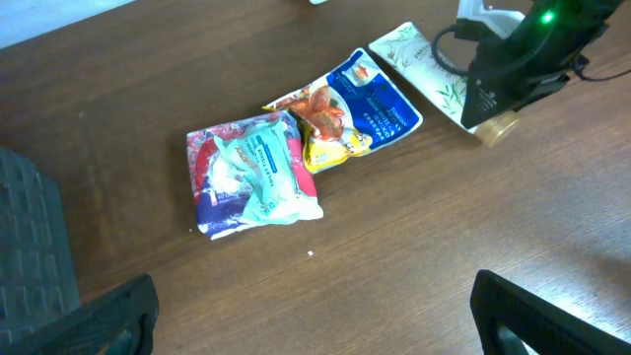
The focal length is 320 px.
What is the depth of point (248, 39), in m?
0.48
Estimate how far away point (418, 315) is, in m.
0.36
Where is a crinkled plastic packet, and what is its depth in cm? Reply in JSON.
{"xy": [358, 114], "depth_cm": 39.7}
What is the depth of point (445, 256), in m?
0.38
